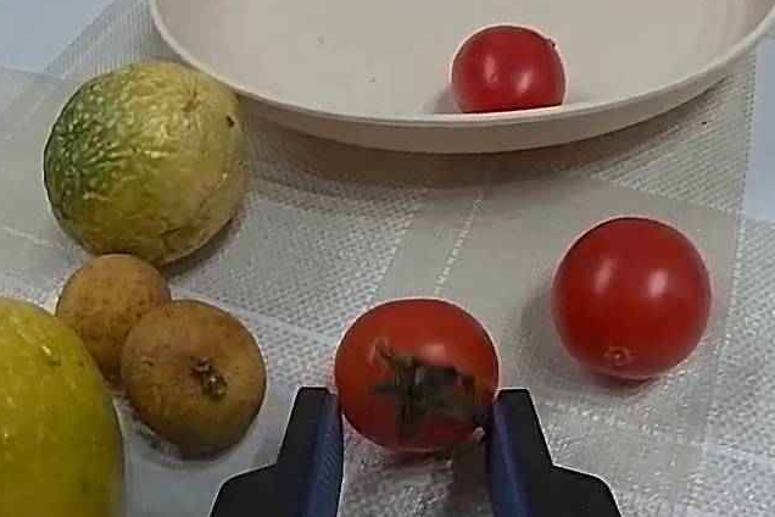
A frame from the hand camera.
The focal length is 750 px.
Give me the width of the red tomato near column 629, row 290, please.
about 0.029 meters
